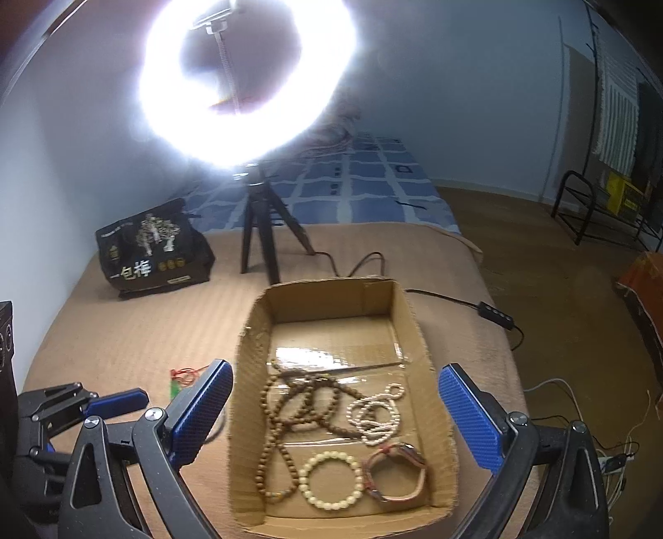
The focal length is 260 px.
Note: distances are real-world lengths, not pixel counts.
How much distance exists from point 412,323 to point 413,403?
0.280 ft

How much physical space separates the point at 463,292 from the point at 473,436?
12.88 inches

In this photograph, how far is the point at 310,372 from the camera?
0.903ft

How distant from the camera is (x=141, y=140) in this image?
62.5 centimetres

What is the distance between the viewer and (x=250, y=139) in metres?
0.24

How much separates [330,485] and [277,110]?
1.225ft

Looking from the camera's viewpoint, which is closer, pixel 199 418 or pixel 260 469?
pixel 199 418

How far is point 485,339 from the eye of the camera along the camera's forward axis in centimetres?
29.8

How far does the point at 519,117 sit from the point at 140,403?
1990 mm

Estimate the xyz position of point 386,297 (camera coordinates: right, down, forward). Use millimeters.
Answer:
(66, 11, 311)

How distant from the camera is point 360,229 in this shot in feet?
1.62

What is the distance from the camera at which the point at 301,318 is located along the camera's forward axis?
1.076 feet

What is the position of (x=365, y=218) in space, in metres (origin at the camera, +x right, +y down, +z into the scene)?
(0.072, -0.155, 0.551)

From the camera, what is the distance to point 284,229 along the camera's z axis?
1.688 feet

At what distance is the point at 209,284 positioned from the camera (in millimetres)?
411

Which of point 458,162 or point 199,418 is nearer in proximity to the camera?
point 199,418

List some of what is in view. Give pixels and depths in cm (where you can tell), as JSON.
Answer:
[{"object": "glaring ring light", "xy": [249, 83]}, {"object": "black tripod", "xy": [265, 236], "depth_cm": 32.8}]

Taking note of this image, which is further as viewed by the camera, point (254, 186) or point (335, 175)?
point (335, 175)
